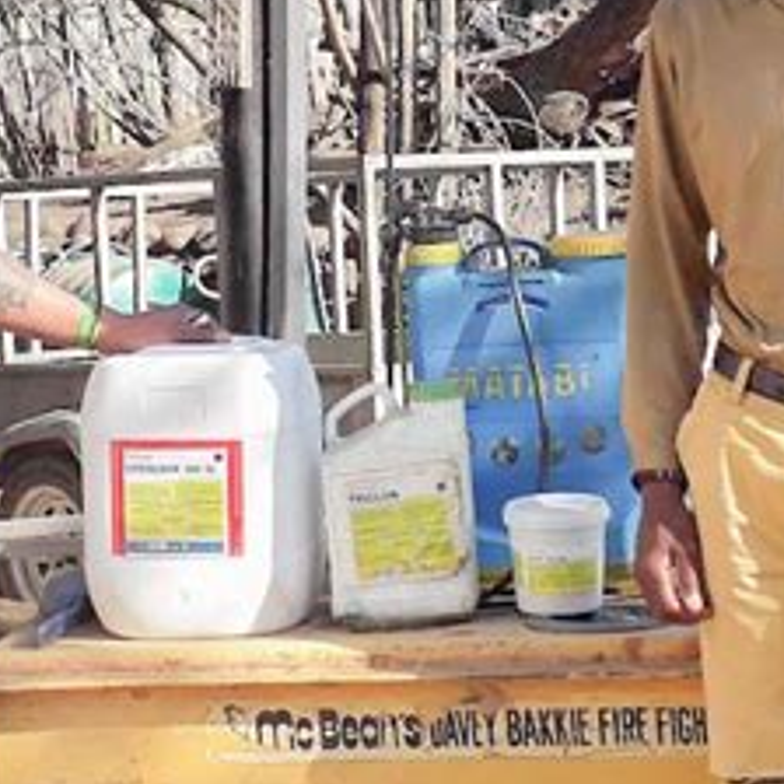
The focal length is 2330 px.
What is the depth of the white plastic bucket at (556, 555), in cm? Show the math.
Edges: (556, 492), (556, 618)
Actual span ≈ 20.6 cm
Span in the image = 618 - 492 = 126 px
Distance from the camera = focal length * actual span / span in the image = 2330 * 20.6 / 126 = 380.9 cm
